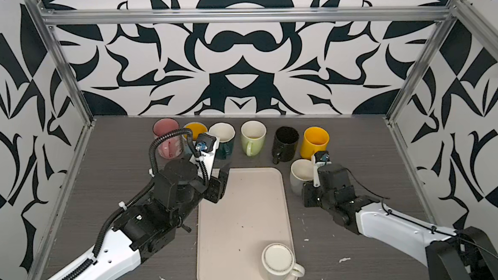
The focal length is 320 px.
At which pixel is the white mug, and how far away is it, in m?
(279, 263), 0.800 m
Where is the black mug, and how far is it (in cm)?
(285, 141), 104.1 cm
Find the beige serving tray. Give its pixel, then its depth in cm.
(233, 234), 93.2 cm
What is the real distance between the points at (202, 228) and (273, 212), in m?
0.22
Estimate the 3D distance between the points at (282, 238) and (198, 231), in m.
0.24
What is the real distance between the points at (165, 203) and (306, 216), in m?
0.57
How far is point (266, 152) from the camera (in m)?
1.12
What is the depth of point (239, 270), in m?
0.87
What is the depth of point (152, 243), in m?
0.52
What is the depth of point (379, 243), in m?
0.61
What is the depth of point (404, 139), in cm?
122.4
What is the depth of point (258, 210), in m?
0.98
